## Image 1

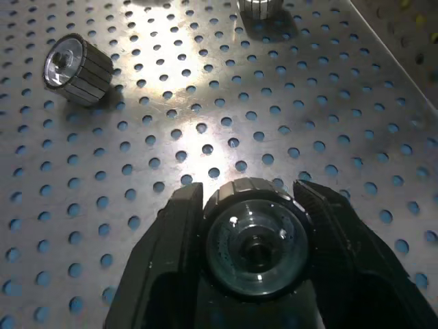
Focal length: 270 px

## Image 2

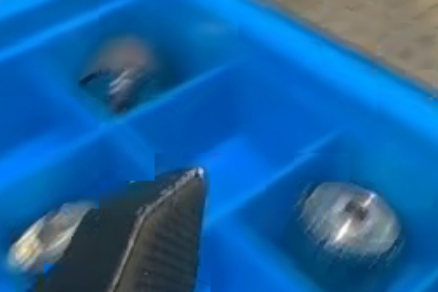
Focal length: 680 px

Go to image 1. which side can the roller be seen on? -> Left
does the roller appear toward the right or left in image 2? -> Right
